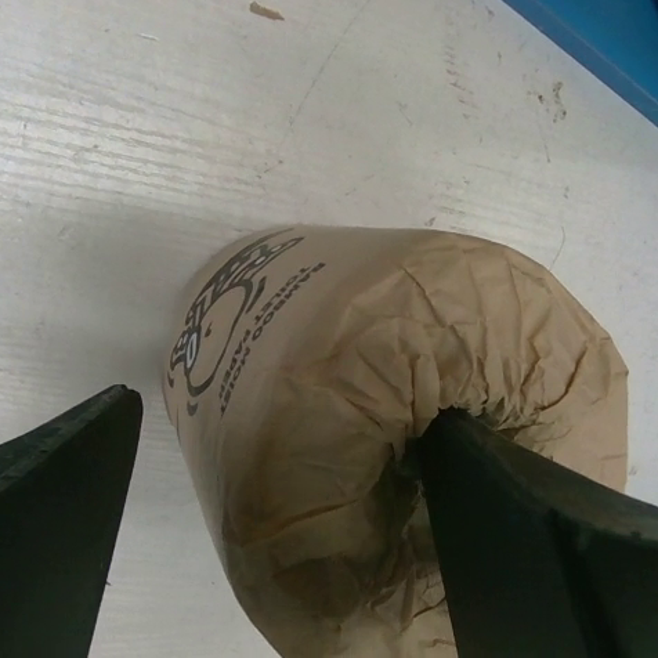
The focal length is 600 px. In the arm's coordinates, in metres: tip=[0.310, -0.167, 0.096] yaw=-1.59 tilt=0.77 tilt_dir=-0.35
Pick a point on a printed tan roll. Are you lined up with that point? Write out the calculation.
Printed tan roll: at (357, 329)
Going straight down, the gripper lands at: (274, 401)
Error right in the image ≈ 0.008 m
Error up in the image ≈ 0.024 m
Image right, in the arm's axes = (cos(yaw), sin(yaw)) = (cos(-1.59), sin(-1.59)) = (-0.019, -1.000)
Image up, in the arm's axes = (-sin(yaw), cos(yaw)) = (1.000, -0.019)
Move = error right · image right + error up · image up = 0.008 · (-0.019, -1.000) + 0.024 · (1.000, -0.019) = (0.024, -0.008) m
New position = tip + move = (0.310, -0.167) + (0.024, -0.008) = (0.334, -0.175) m
Length of the move = √(0.024² + (-0.008)²) = 0.025 m
Lined up (within 0.02 m)? 0.025 ≥ 0.02, so no
